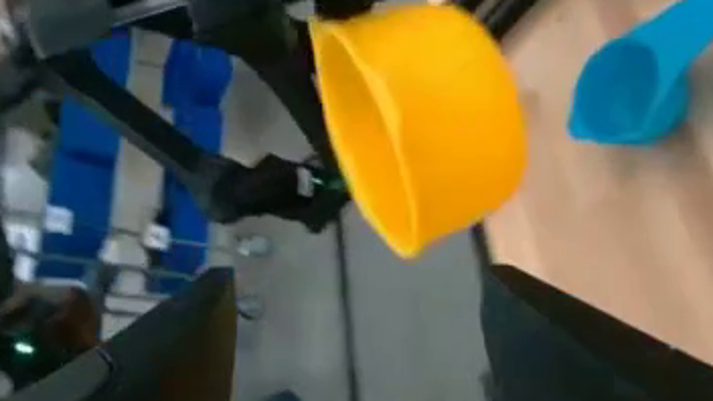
Q1. Which of pixel (x=624, y=13) and pixel (x=454, y=329) is the camera farther from?
A1. Pixel (x=454, y=329)

Q2. With pixel (x=547, y=94) as zero, what's the depth of pixel (x=446, y=347)?
A2. 1476 mm

Q3. What depth does the camera see pixel (x=513, y=351) at?
A3. 96 mm

